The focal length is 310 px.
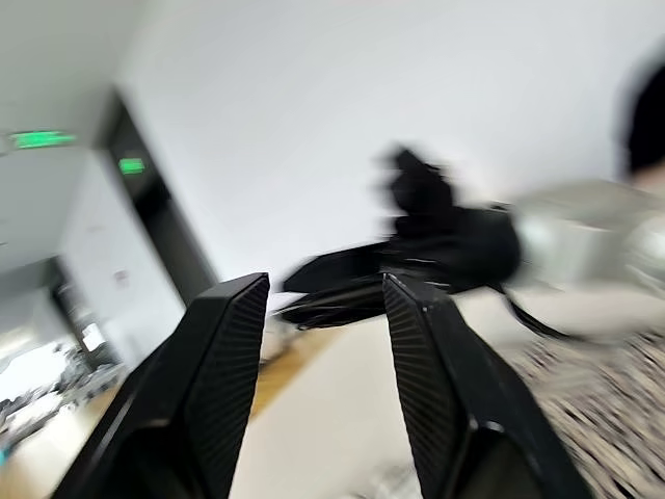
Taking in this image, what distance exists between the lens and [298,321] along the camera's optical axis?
0.574ft

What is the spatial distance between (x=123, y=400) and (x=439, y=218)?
184 millimetres

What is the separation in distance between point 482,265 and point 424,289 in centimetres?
13.6

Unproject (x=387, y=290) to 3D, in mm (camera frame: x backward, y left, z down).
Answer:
(-95, -15, 7)

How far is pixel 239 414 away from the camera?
7.2 centimetres

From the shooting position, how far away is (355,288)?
176 mm

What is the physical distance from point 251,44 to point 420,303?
113.7 centimetres

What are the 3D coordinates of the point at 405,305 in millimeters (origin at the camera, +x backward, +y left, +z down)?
(-75, -16, 9)

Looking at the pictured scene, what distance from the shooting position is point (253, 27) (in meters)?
0.937

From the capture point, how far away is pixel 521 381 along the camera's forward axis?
0.058 metres

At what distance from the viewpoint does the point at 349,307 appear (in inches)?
6.86

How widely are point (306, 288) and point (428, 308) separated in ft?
0.393

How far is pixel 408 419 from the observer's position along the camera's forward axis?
7.4 centimetres

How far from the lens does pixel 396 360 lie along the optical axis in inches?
3.33

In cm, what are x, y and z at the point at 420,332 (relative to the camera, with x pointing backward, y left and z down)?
(-6.5, -1.7, 1.3)

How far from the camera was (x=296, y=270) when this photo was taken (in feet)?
0.627

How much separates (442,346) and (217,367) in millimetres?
44

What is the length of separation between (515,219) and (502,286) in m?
0.044
